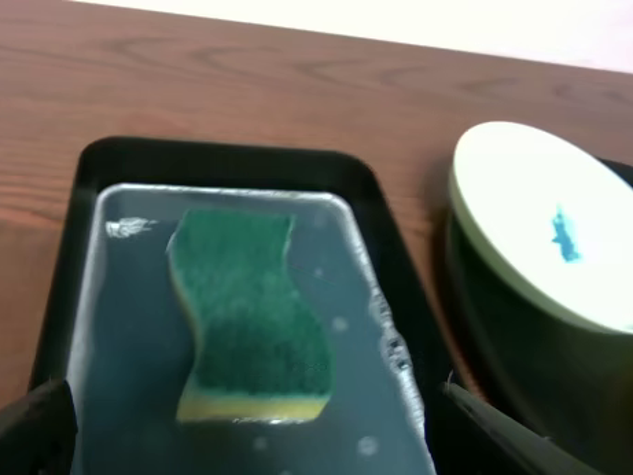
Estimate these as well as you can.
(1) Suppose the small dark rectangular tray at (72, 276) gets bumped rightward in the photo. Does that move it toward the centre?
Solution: yes
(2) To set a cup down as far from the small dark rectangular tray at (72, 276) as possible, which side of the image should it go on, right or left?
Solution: right
